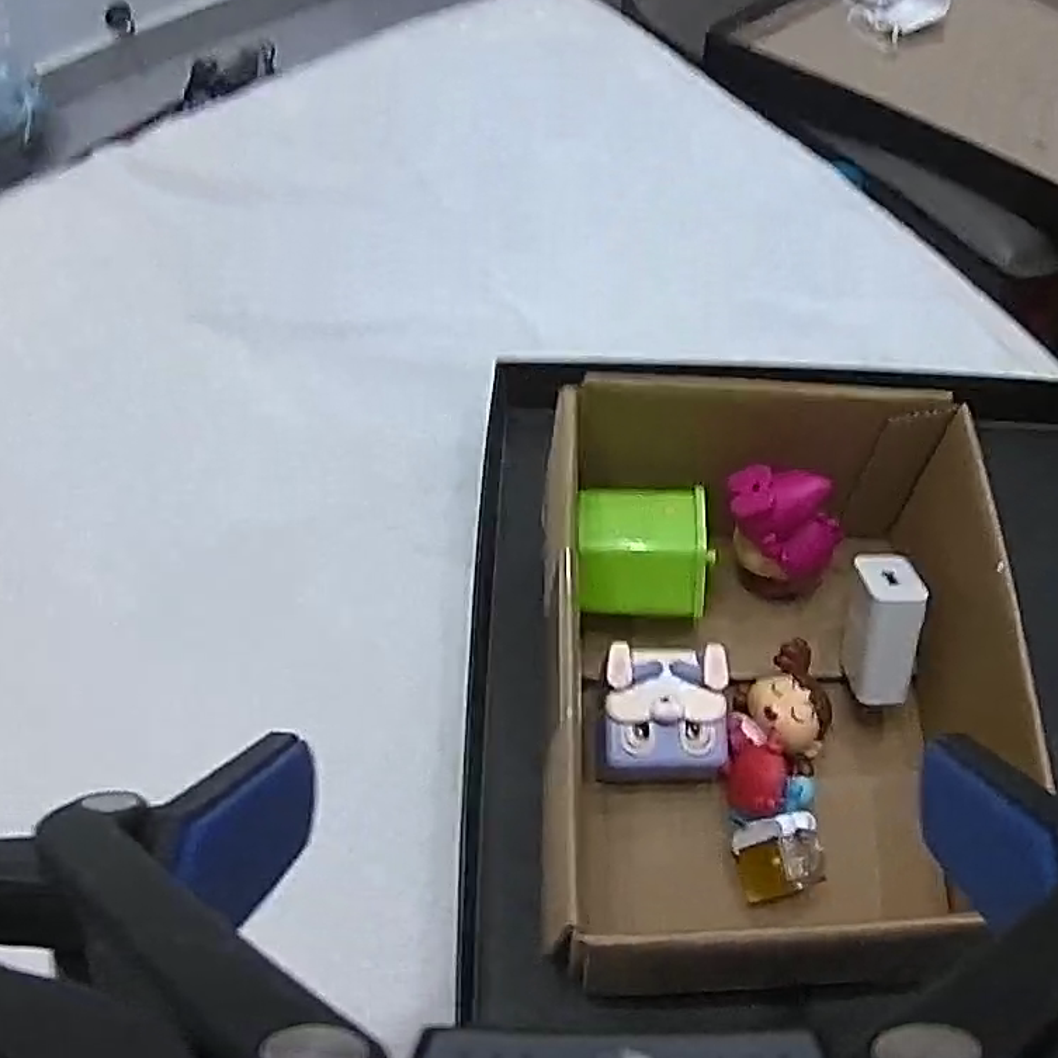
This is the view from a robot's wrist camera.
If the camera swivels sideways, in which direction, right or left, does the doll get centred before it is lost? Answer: right
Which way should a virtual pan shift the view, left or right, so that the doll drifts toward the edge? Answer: left
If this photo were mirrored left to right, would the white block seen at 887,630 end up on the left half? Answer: yes
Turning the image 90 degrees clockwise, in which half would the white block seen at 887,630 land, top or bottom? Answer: bottom
